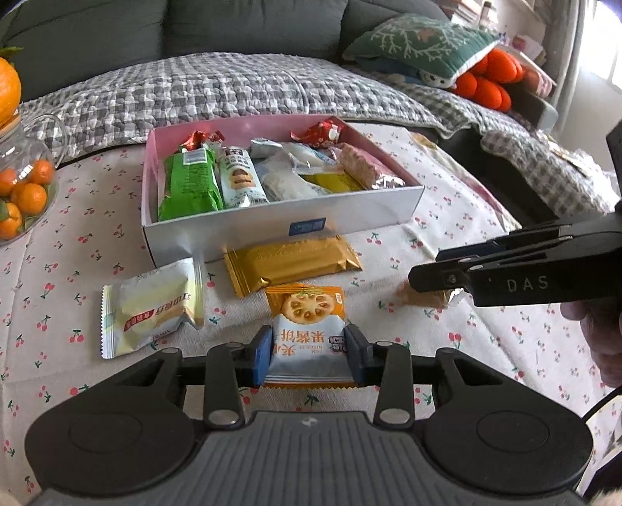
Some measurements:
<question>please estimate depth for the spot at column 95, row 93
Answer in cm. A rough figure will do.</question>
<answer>approx. 32 cm</answer>
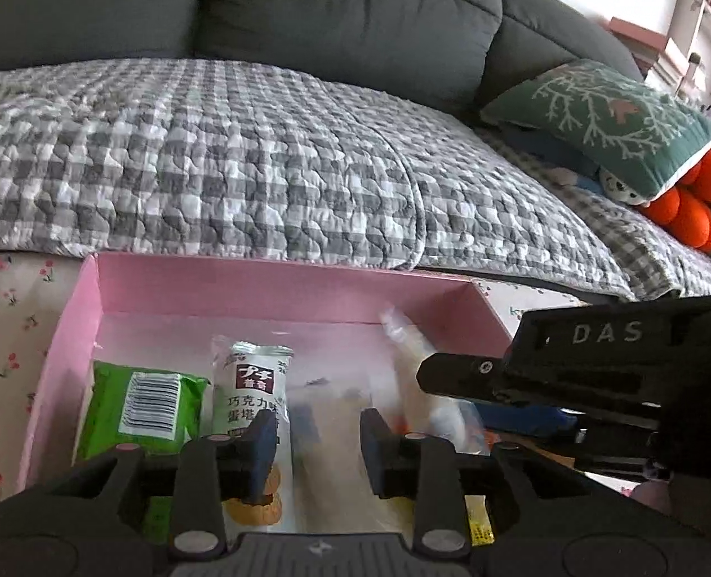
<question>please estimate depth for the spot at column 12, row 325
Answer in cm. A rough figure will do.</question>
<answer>approx. 19 cm</answer>
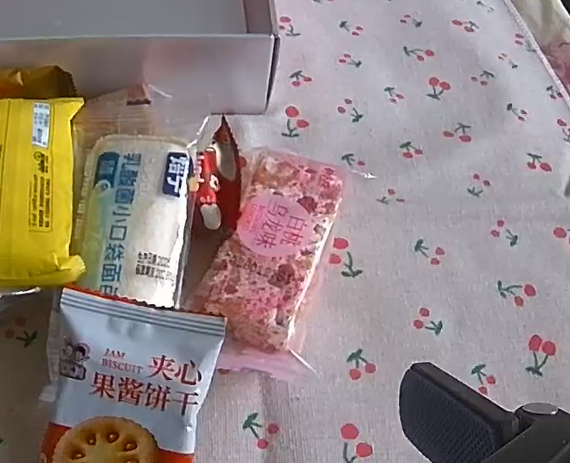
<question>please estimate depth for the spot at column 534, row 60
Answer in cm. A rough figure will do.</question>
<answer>approx. 36 cm</answer>
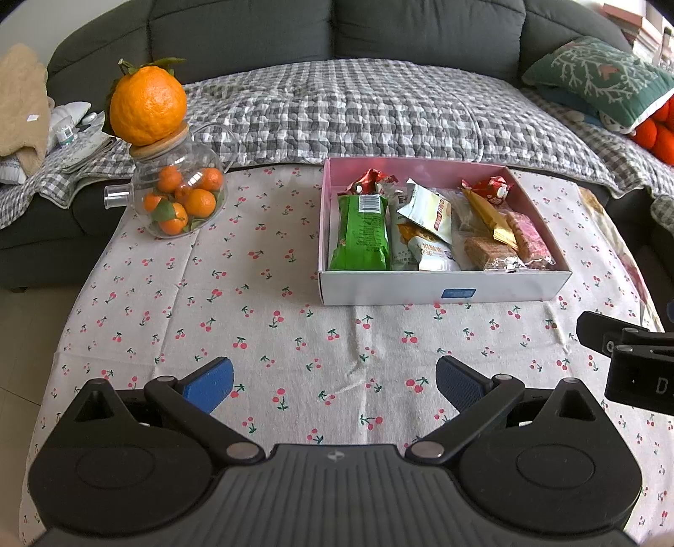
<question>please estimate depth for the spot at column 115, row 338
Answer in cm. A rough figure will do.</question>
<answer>approx. 28 cm</answer>
